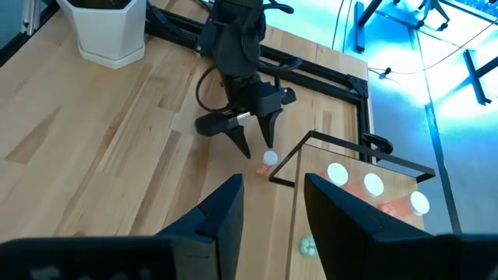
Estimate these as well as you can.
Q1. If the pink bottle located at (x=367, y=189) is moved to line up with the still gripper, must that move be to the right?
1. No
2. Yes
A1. 1

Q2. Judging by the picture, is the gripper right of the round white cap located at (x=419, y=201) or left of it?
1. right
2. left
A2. 2

